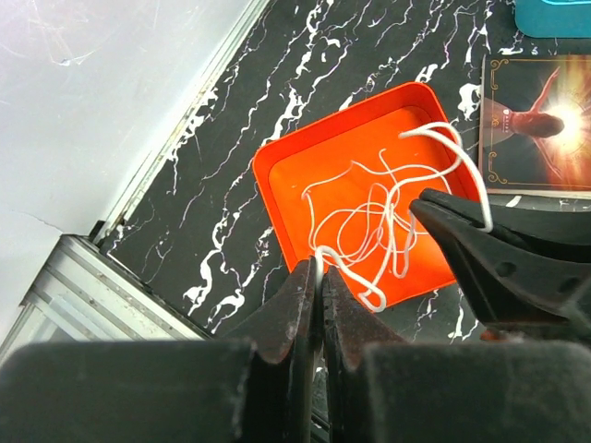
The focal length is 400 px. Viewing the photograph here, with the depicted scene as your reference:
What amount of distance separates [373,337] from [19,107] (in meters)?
0.390

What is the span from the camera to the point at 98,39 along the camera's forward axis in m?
0.377

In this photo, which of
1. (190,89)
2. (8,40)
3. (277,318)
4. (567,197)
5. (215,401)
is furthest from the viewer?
(190,89)

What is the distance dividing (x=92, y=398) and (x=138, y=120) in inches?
19.38

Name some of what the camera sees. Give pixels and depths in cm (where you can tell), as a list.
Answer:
- orange tray (273, 175): 43.7 cm
- white cable (369, 217)

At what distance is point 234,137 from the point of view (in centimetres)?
45.7

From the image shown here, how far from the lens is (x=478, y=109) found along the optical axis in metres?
0.398

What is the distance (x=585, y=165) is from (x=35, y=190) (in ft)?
1.762

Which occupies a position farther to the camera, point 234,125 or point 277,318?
point 234,125

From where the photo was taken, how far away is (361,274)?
15.75 inches

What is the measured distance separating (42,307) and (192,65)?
338 millimetres

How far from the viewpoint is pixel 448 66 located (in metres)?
0.411

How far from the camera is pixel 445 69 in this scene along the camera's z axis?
41.1 cm

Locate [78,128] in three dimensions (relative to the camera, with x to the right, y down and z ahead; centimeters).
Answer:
(-21.8, -9.3, 41.6)

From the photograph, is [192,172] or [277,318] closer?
[277,318]

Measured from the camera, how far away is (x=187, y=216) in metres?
0.458

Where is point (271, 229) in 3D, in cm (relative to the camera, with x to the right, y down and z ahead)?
(-2.5, 0.8, 43.3)

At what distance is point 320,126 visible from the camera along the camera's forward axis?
1.267 feet
